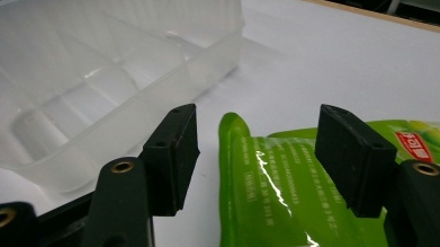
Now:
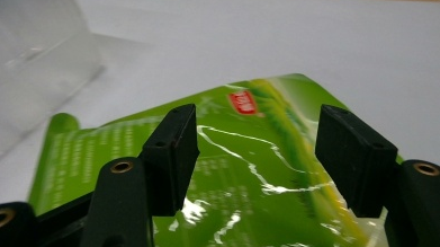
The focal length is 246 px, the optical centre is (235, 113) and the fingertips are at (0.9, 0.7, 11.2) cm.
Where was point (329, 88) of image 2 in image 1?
out of view
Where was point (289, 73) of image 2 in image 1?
out of view
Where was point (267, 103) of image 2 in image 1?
out of view
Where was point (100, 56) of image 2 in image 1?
[239, 57]
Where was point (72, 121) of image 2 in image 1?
[241, 123]
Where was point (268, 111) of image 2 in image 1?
out of view
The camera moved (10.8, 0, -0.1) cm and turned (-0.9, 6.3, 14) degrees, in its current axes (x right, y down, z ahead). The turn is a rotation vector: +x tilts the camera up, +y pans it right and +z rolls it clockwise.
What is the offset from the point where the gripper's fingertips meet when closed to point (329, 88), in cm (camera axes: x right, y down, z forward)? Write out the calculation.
In image 1: out of view, so can't triangulate
Estimated depth ≈ 22.3 cm
Right of the camera = (x − centre x) × depth ÷ focal length = (329 − 235) × 22.3 ÷ 246 = 8.5 cm
Down from the camera = (y − centre y) × depth ÷ focal length = (88 − 113) × 22.3 ÷ 246 = -2.3 cm
From the fingertips = (right, down, depth) − fingertips = (8.5, -2.3, 22.3) − (0.9, 0.7, 11.2) = (7.6, -3.0, 11.1) cm
Between the fingers? no
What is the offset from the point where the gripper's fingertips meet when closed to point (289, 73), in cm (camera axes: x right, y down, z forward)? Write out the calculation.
In image 1: out of view, so can't triangulate
Estimated depth ≈ 24.1 cm
Right of the camera = (x − centre x) × depth ÷ focal length = (289 − 235) × 24.1 ÷ 246 = 5.3 cm
Down from the camera = (y − centre y) × depth ÷ focal length = (73 − 113) × 24.1 ÷ 246 = -3.9 cm
From the fingertips = (right, down, depth) − fingertips = (5.3, -3.9, 24.1) − (0.9, 0.7, 11.2) = (4.4, -4.6, 12.9) cm
Between the fingers? no
